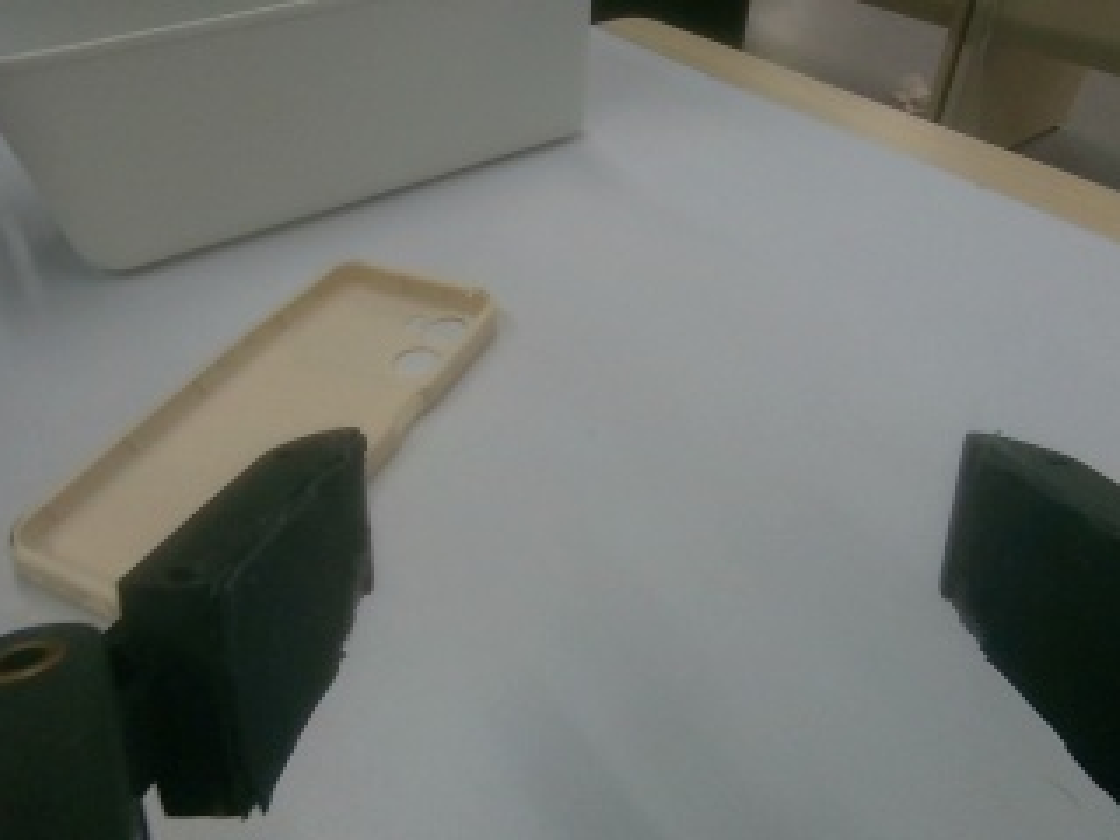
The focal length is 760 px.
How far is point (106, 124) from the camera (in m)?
0.294
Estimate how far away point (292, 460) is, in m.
0.087
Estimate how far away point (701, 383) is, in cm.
27.7
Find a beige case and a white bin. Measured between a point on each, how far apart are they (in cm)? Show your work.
Beige case: at (358, 355), depth ≈ 29.2 cm
White bin: at (204, 117), depth ≈ 31.2 cm
Gap across the image ≈ 12.2 cm
Depth gap = 31.2 − 29.2 = 2.0 cm
Distance = √(gap across the image² + depth gap²) = √(12.2² + 2.0²) = 12.4 cm
